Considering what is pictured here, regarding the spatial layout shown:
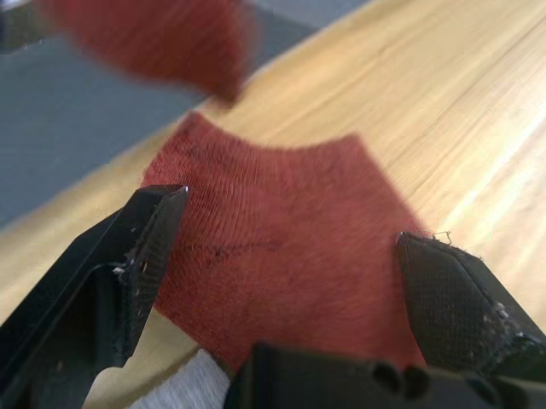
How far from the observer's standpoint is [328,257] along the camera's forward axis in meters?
0.105

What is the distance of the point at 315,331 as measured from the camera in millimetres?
95

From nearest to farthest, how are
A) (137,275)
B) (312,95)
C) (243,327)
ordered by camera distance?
1. (137,275)
2. (243,327)
3. (312,95)

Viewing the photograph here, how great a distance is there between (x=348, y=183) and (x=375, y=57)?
3.33 inches

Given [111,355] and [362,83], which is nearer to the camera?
[111,355]

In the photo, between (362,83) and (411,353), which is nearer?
(411,353)

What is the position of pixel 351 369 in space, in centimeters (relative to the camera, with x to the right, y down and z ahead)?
(1.3, 2.7, 5.5)

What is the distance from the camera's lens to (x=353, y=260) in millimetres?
105

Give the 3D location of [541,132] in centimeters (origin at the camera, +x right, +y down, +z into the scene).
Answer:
(12.3, -3.3, 15.0)

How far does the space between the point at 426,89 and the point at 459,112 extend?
0.062ft

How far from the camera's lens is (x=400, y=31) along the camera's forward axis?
0.182 meters

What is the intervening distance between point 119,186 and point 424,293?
0.104 meters

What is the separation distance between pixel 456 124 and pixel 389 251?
3.15 inches

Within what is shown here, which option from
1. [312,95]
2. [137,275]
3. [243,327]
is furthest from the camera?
[312,95]

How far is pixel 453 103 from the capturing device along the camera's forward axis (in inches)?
6.16

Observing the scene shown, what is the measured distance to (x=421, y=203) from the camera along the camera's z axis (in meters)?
0.126

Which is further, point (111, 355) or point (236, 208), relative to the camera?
point (236, 208)

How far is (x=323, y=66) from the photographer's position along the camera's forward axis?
0.164m

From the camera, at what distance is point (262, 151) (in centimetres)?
12.8

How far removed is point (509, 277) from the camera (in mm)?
118

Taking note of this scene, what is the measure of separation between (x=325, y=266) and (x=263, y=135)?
5.7cm

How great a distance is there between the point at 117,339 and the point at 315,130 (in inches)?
4.10

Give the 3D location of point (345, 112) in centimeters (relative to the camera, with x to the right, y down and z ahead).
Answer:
(3.2, -4.1, 14.8)
